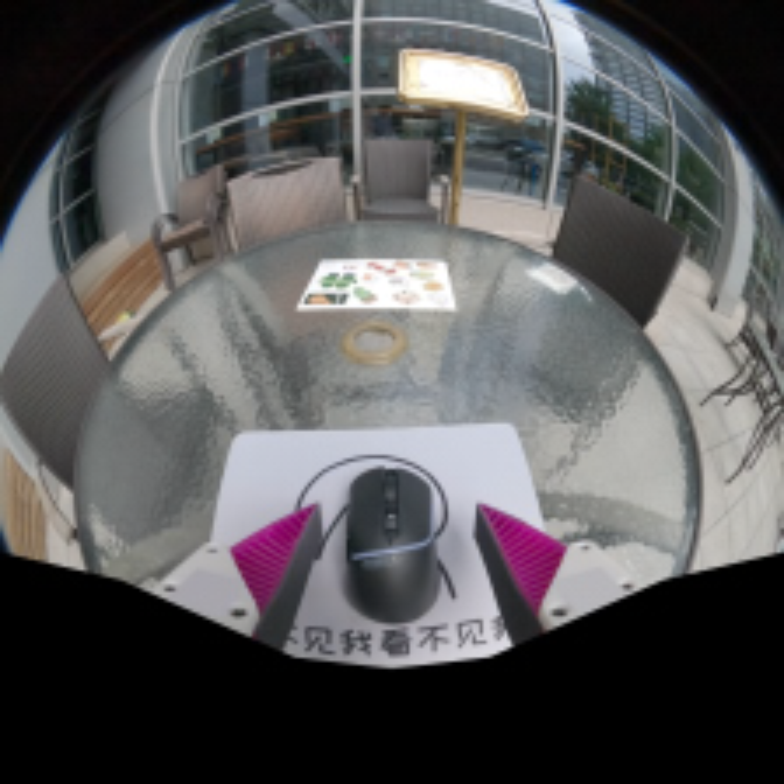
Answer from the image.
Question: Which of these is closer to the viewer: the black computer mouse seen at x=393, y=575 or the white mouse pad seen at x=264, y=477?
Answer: black computer mouse

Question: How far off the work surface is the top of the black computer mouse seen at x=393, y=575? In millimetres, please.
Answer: 46

